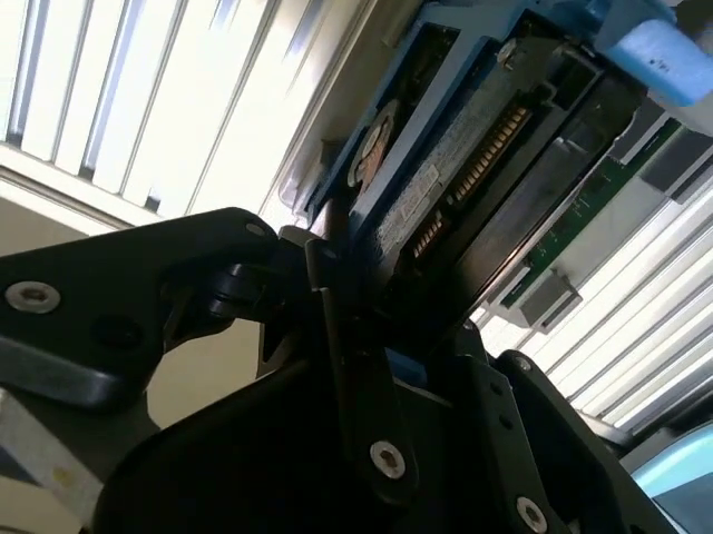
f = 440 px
Seen from the camera, the disk at column 468, row 167 lies at a depth of 9.8 cm.
Between the spot at column 576, row 444 and the spot at column 635, row 146, the lens is nearest to the spot at column 576, row 444.
The segment joining the spot at column 635, row 146 and the disk at column 468, row 167 has a length of 18.4 cm.
From the viewpoint of this photo, the spot at column 641, row 134 is 22.9 cm away.
Weighing the spot at column 362, row 35 against the spot at column 433, row 518 for camera distance, the nearer is the spot at column 433, row 518.
